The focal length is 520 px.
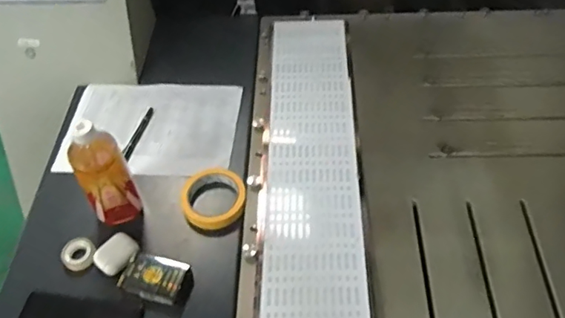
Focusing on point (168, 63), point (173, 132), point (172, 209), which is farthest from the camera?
point (168, 63)

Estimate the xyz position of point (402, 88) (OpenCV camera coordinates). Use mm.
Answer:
(212, -124, 910)

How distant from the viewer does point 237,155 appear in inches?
33.35

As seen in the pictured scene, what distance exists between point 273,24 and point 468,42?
37.7cm

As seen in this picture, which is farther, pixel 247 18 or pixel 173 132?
pixel 247 18

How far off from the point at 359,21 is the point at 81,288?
71.4 cm

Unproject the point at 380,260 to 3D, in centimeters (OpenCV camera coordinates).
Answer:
(13.5, 14.0, 71.8)

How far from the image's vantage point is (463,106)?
34.54 inches

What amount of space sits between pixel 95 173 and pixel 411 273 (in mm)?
442

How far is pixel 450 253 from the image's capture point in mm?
713

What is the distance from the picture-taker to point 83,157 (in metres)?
0.71

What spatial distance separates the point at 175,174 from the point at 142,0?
1.221 ft

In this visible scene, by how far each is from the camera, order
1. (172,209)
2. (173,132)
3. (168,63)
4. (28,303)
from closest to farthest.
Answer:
(28,303) < (172,209) < (173,132) < (168,63)

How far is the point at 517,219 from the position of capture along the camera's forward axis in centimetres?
74.1

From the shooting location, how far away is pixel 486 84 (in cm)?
90.1

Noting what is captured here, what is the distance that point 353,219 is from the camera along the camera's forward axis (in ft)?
2.45

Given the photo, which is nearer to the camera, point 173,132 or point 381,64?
point 173,132

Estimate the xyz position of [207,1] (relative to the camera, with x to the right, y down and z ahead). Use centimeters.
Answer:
(-16.2, -34.0, 111.7)

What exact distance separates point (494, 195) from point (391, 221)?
0.529 ft

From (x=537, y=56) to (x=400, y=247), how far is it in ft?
1.57

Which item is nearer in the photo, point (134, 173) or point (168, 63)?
point (134, 173)

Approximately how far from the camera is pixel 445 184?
0.79 metres

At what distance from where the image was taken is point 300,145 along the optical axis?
0.84 m
